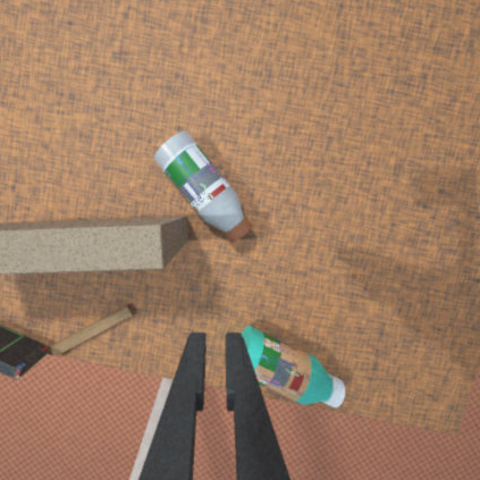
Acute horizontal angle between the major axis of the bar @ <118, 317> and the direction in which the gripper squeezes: 29 degrees
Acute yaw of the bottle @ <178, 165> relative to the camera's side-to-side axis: 52 degrees
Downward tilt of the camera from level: 81 degrees
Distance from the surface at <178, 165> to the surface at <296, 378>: 24.8 centimetres
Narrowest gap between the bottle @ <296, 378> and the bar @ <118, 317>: 12.8 centimetres
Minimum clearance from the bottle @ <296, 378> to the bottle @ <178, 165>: 9.8 centimetres
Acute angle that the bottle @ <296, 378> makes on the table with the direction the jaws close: 25 degrees
